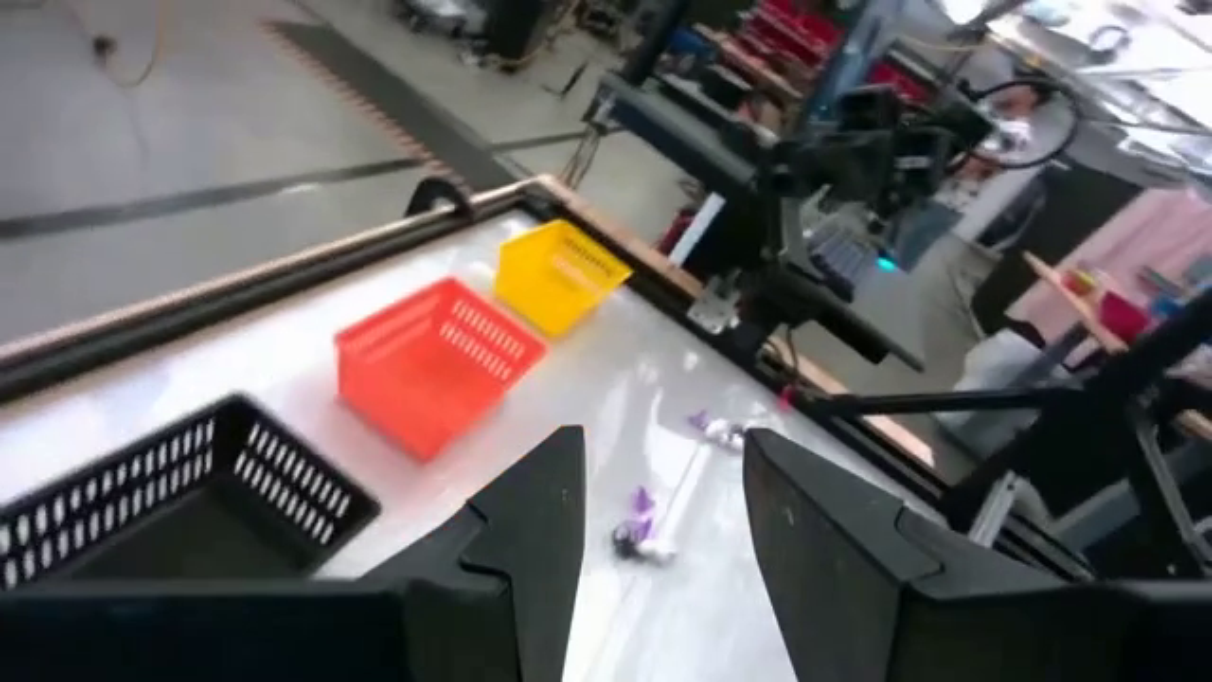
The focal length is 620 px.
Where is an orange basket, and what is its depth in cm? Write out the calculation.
Pixel: (436, 357)
Edge pixels: (383, 311), (484, 412)
Size in pixels = sqrt((484 - 383)^2 + (412 - 311)^2) = 143 px
Real size: about 11.6 cm
Distance from the camera = focal length * real size / size in pixels = 620 * 11.6 / 143 = 50.3 cm
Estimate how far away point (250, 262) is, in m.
1.75
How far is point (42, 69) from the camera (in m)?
1.91
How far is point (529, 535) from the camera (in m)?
0.07
